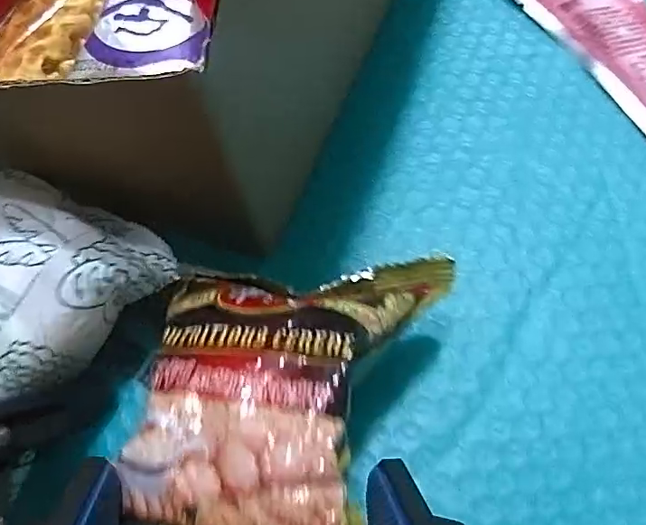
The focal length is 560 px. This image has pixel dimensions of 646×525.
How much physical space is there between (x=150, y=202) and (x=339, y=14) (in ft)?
0.278

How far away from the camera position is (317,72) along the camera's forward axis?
165mm

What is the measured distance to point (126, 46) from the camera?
159mm

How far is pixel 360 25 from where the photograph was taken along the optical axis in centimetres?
19.2

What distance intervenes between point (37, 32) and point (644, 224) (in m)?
0.249

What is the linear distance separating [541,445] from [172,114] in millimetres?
130

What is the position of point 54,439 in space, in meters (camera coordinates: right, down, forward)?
(-0.069, 0.046, 0.128)

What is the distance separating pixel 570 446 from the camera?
5.63 inches

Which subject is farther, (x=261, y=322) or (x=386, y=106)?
(x=386, y=106)

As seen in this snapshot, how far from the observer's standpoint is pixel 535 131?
0.190m

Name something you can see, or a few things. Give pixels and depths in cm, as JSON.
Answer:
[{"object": "dark cereal bag", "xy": [255, 437], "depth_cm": 10.5}, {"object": "pink cone wrapper", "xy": [633, 65], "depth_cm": 18.9}]

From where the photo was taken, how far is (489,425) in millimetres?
149

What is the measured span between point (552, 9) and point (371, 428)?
186 mm

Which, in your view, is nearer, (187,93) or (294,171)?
(187,93)

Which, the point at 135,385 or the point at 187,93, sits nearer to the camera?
the point at 187,93

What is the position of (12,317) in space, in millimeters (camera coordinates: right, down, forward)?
(-82, 13, 131)

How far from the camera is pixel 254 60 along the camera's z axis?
0.123 m

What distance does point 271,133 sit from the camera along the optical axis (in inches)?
5.76
